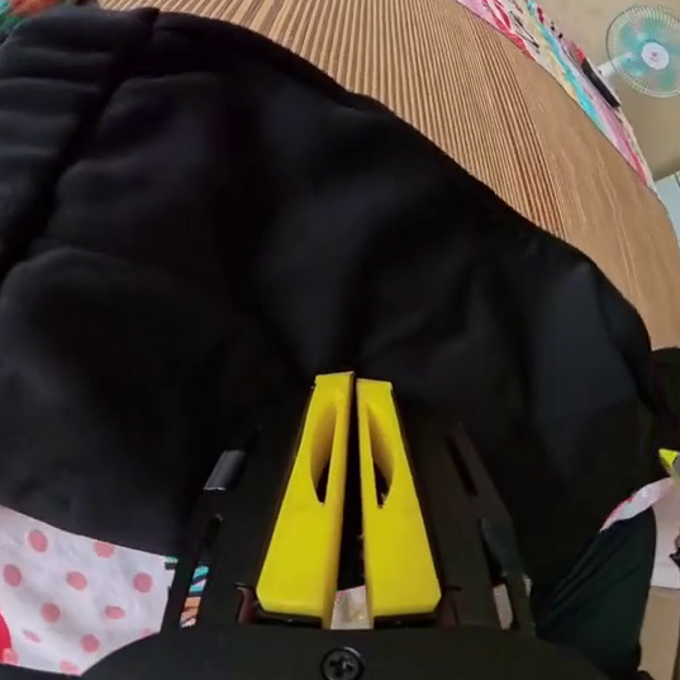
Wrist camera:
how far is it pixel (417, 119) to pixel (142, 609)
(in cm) The distance is about 48.7 cm.
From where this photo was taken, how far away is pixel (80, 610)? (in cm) Estimated at 11.7 cm.
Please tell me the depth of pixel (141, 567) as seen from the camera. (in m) 0.139 m, roughly.
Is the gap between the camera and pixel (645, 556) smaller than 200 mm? No.
